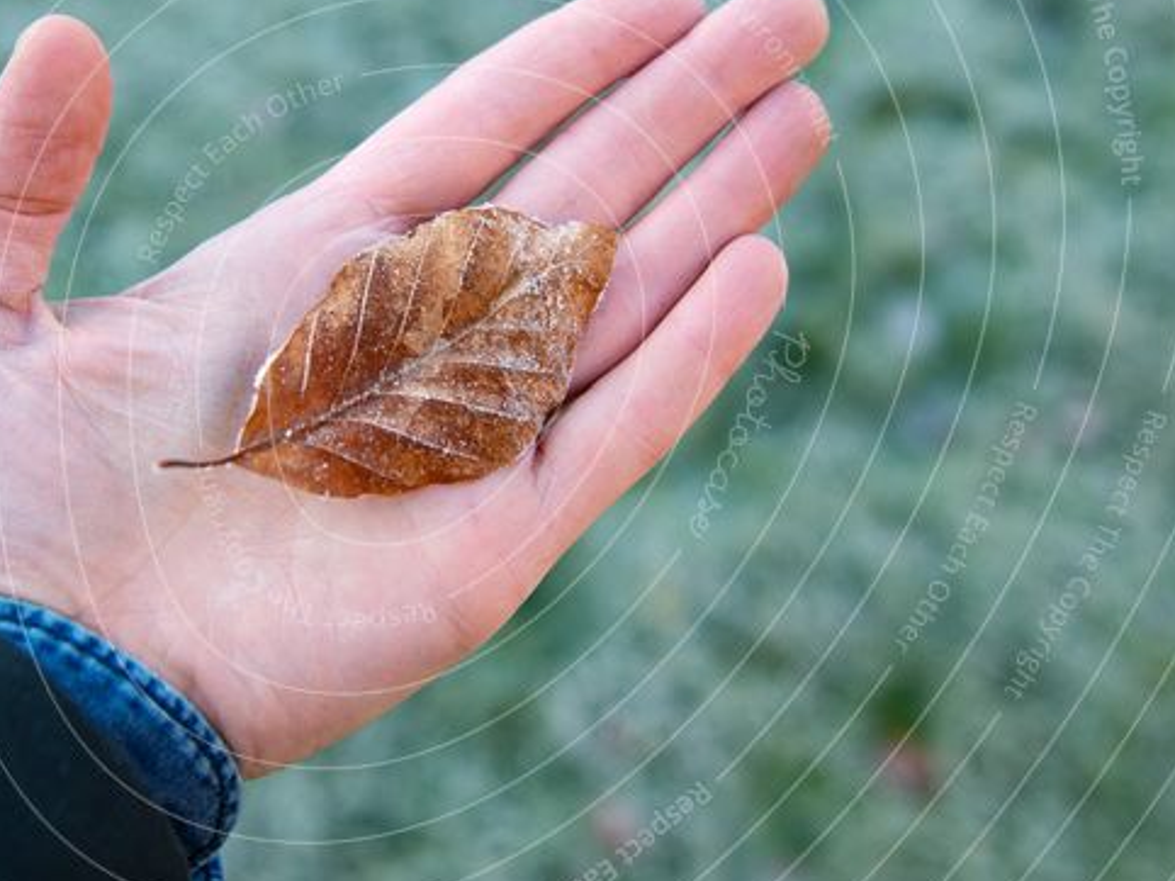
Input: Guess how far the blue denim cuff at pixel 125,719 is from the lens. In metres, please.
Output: 0.383 m
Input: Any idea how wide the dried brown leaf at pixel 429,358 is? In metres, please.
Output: 0.046 m
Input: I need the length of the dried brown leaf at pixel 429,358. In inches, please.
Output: 3.7 in
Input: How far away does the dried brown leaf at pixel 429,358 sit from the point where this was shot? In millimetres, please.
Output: 394 mm
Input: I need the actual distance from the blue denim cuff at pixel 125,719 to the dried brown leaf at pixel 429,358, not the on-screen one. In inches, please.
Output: 3.4 in
